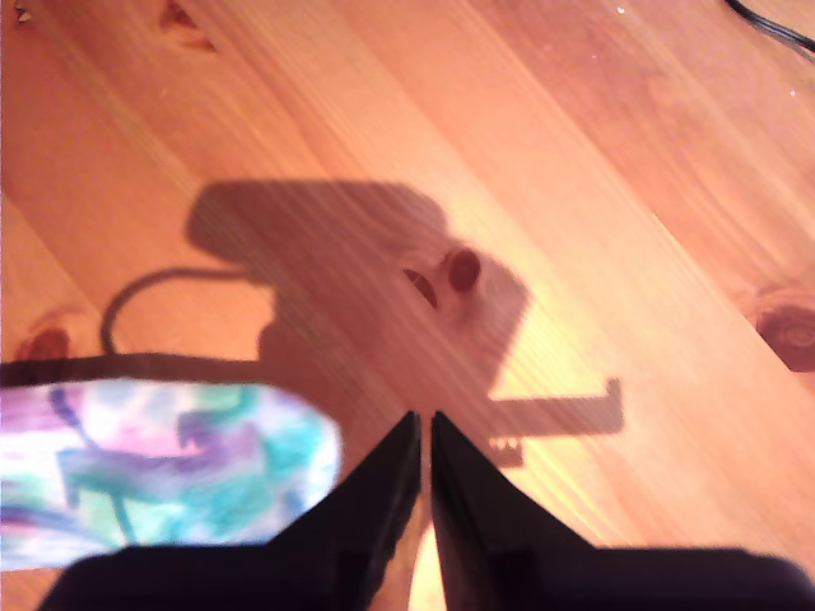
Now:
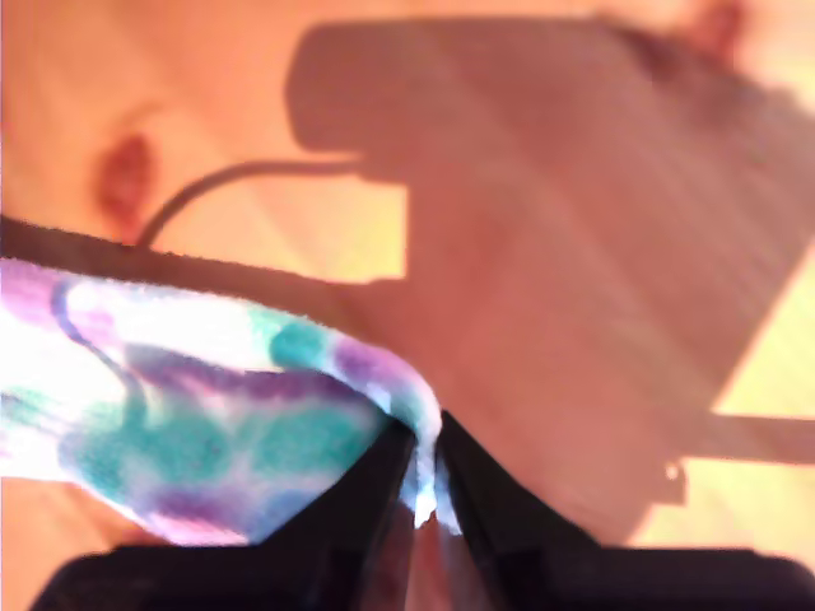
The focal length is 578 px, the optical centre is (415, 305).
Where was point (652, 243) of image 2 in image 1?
[419, 400]
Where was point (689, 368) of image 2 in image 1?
hidden
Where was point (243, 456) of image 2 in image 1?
hidden
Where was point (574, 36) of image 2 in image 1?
[365, 272]
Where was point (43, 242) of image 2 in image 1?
out of view
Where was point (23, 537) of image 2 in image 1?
out of view
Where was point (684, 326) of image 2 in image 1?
hidden
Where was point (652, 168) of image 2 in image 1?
[416, 352]
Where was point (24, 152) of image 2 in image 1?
out of view
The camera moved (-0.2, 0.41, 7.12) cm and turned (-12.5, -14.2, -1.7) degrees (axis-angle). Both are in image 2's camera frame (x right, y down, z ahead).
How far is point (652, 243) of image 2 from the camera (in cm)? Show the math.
Match in image 1: (419, 400)
Lens distortion: small
Corrected for the turn = (419, 400) rotated by (12.5, 14.2, 1.7) degrees = (564, 276)
Shift in x = 564 - 652 = -88 px
Pixels from centre = 564 - 415 = 149 px
Depth = (focal length * move right - pixels from centre * move ahead) / shift = (578 * (-0.2) - 149 * 7.12) / (-88) = (-115.6 - 1060.88) / (-88) = -1176.48 / (-88) = 13.4 cm
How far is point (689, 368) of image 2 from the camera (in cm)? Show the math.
Match in image 1: hidden, so can't triangulate
Depth: about 13.8 cm
